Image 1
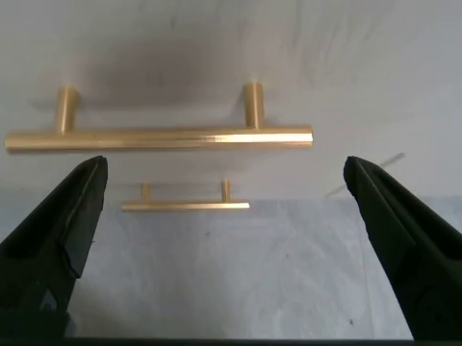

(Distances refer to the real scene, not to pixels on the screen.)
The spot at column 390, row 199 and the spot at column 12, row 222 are 63.0 cm apart.
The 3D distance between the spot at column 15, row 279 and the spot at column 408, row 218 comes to 10.9 cm.
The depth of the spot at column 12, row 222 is 53.7 cm.
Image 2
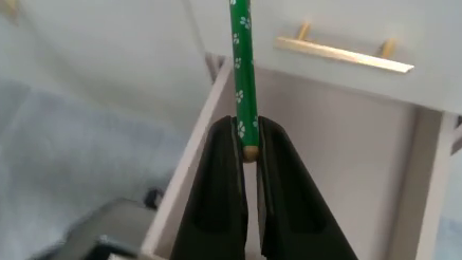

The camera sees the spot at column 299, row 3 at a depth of 35.3 cm.
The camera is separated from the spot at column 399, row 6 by 31.6 cm.
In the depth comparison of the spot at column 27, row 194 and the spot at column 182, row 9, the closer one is the spot at column 182, row 9.
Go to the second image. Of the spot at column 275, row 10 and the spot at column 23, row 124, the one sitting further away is the spot at column 23, row 124.
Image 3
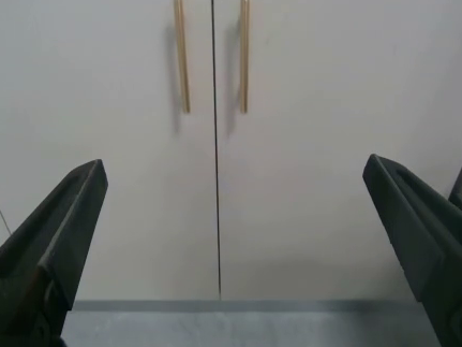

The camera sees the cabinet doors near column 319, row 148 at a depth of 56.3 cm.
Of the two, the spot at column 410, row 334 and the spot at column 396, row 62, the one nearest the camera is the spot at column 396, row 62.
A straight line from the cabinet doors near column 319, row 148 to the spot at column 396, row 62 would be 15.8 cm long.
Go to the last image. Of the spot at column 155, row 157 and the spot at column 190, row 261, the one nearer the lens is the spot at column 155, row 157.
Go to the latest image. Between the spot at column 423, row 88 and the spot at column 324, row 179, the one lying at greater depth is the spot at column 324, row 179.
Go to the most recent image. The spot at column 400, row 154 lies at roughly 57.3 cm from the camera.
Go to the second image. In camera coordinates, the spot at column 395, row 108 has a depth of 64.7 cm.
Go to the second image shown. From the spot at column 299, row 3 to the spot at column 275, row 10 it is 3.0 cm.
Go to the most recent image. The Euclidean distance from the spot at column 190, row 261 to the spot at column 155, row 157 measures 24.5 cm.
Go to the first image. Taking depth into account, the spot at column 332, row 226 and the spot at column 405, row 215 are 51.2 cm apart.
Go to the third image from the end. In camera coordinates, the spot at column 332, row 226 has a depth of 58.7 cm.
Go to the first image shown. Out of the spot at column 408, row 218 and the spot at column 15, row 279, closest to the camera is the spot at column 15, row 279.
